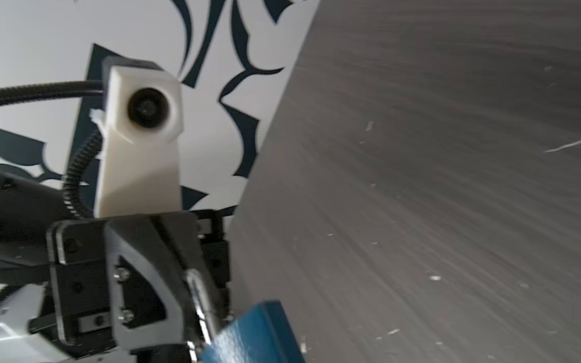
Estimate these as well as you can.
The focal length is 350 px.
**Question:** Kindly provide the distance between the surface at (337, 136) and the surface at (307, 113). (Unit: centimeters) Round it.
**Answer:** 9cm

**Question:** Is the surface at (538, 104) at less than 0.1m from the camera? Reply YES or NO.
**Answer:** NO

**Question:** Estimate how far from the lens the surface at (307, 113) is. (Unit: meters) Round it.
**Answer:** 0.52m

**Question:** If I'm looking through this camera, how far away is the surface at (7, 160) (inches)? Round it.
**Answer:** 21in

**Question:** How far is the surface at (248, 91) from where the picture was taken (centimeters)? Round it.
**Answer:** 66cm

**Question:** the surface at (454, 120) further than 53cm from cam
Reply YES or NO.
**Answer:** NO

